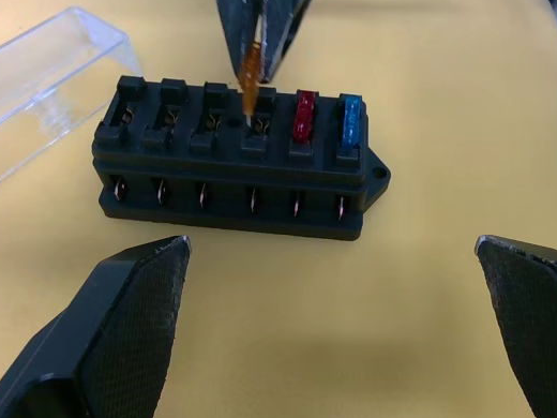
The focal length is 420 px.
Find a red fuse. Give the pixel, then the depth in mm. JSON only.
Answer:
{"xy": [304, 116], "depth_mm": 136}

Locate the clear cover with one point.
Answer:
(27, 101)

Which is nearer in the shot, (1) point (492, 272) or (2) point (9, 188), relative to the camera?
(1) point (492, 272)

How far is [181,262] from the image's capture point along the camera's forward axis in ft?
0.318

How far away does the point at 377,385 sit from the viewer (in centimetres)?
11.5

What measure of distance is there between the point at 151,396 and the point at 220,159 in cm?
7.7

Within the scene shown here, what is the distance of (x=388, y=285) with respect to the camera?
134 mm

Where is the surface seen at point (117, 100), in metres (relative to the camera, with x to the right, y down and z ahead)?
(-0.056, -0.038, 0.148)

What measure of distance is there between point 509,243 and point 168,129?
0.109 metres

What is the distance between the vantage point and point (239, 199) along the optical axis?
0.476 feet

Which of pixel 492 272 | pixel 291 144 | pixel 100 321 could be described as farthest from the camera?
pixel 291 144

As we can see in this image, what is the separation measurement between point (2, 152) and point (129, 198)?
2.32 inches

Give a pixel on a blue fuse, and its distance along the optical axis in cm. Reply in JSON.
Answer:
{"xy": [350, 123], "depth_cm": 13.5}

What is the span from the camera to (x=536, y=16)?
22.4cm

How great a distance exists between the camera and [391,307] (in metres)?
0.129

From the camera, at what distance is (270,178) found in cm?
13.6

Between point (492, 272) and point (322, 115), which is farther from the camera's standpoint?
point (322, 115)

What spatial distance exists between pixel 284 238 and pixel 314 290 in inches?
0.88

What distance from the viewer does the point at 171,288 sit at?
0.294ft

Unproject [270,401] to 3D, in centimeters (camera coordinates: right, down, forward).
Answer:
(-0.2, 5.2, 11.4)
